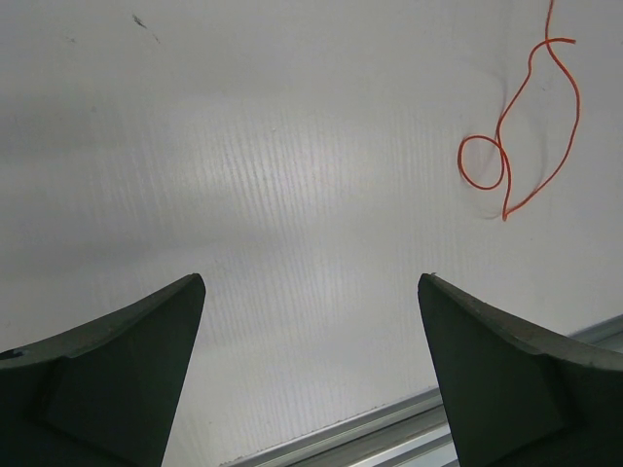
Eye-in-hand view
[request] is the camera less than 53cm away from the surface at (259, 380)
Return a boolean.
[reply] True
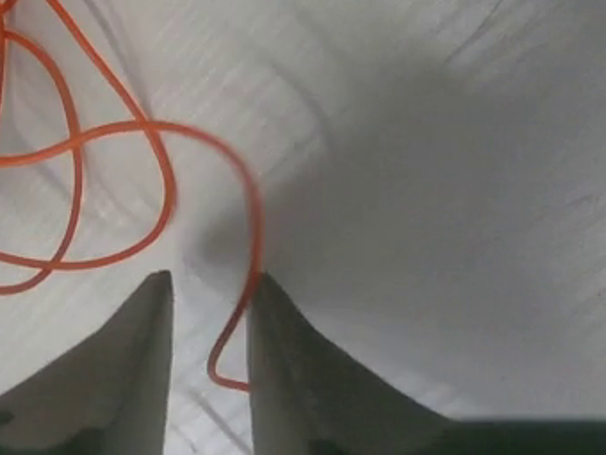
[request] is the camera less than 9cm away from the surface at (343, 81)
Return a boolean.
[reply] False
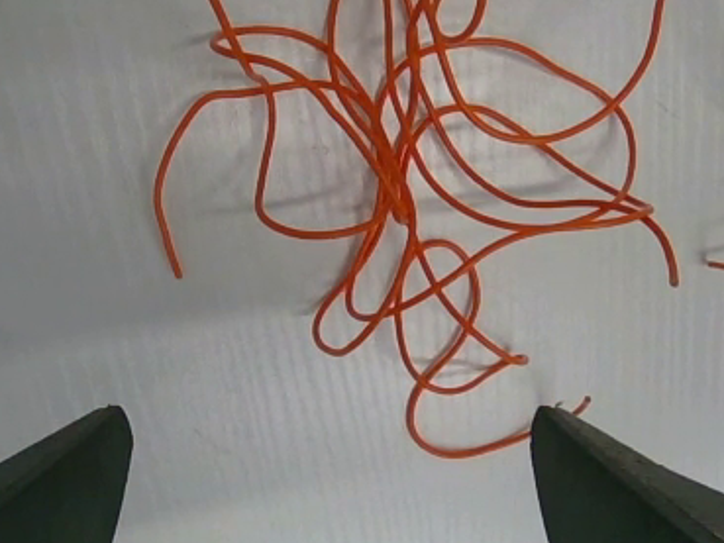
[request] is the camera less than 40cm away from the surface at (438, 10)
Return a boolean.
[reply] True
